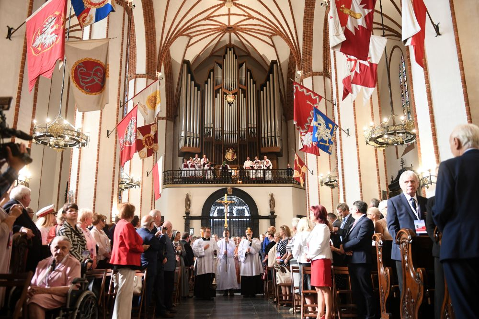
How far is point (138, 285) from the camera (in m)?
5.727
